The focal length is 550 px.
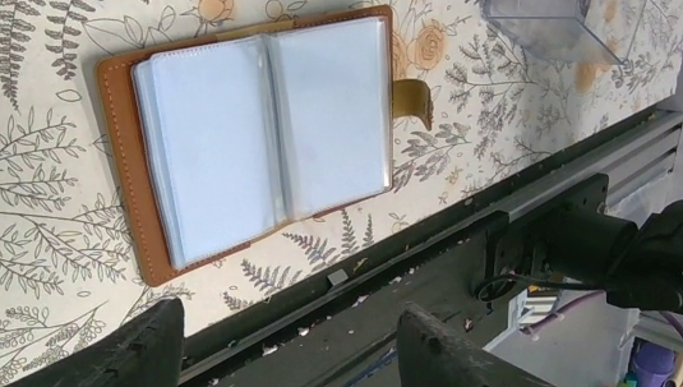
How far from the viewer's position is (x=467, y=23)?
14.77 inches

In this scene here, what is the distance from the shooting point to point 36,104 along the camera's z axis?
20.1 centimetres

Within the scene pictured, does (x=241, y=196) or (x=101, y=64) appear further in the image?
(x=241, y=196)

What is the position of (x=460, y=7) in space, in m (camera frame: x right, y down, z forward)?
(0.074, -0.117, 0.365)

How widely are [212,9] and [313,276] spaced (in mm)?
162

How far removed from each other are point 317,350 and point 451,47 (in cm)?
21.2

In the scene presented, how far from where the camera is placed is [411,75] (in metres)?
0.35

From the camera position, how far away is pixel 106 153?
0.22 meters

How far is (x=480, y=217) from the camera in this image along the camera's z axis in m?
0.45

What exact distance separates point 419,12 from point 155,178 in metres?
0.19

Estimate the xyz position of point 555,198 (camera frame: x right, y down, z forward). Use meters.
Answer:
(0.190, 0.006, 0.508)

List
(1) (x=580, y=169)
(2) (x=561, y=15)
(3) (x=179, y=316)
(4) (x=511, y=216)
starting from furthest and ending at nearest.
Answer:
(1) (x=580, y=169)
(4) (x=511, y=216)
(2) (x=561, y=15)
(3) (x=179, y=316)

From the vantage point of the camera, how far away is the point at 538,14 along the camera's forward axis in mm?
400

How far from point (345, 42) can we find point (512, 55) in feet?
0.62

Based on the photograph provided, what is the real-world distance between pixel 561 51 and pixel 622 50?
0.12 m

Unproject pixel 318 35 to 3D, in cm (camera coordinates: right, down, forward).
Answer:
(-1.2, -7.6, 27.3)

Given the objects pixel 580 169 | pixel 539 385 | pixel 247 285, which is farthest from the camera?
pixel 580 169

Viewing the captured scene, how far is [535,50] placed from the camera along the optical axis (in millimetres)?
442

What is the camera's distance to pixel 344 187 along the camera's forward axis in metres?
0.30

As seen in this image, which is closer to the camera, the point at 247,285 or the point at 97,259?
the point at 97,259

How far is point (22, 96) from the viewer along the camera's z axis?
197 millimetres

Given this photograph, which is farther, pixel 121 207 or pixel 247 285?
pixel 247 285

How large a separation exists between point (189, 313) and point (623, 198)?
0.54 m
